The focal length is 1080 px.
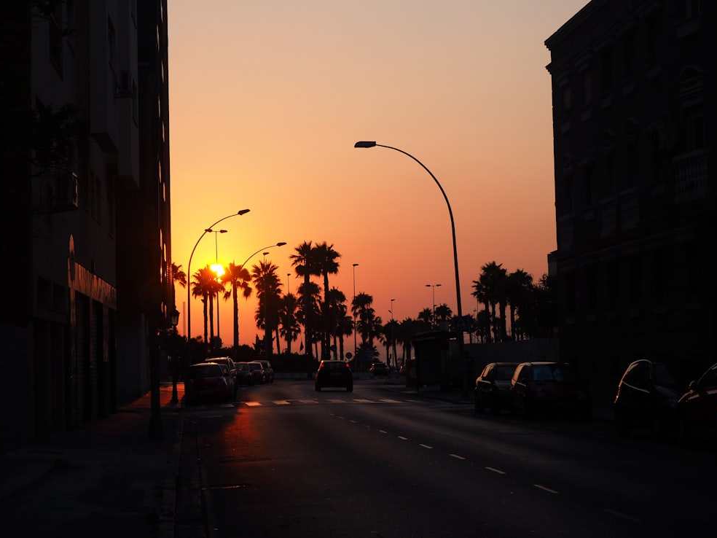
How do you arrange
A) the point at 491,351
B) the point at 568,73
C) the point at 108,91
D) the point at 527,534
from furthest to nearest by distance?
the point at 491,351 > the point at 568,73 > the point at 108,91 > the point at 527,534

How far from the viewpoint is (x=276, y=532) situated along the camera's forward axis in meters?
10.8

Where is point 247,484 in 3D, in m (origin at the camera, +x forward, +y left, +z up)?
(15.19, 1.57, -3.03)

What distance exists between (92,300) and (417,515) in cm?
2241

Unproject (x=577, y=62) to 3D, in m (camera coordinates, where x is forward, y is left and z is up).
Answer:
(39.89, -8.09, 7.64)

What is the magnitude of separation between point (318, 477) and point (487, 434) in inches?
340

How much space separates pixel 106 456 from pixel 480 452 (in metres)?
6.73

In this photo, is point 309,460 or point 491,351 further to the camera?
point 491,351

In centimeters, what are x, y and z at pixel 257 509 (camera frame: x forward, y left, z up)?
(1254, 117, -279)

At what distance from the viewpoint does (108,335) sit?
36920 millimetres

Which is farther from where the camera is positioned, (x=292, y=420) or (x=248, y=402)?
(x=248, y=402)

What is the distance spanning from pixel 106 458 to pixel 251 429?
8749 mm

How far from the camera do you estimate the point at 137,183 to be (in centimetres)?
3733

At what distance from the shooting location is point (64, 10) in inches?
1035

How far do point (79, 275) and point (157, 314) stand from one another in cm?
509

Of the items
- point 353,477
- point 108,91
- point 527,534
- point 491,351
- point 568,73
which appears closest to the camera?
point 527,534

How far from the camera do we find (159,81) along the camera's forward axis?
66.7 metres

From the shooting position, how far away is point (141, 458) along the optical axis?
63.6 ft

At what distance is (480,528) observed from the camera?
10.5 m

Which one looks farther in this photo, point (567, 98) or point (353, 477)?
point (567, 98)

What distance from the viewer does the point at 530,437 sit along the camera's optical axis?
900 inches

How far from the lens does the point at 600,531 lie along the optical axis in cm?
1020

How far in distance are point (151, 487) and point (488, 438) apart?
9.79m
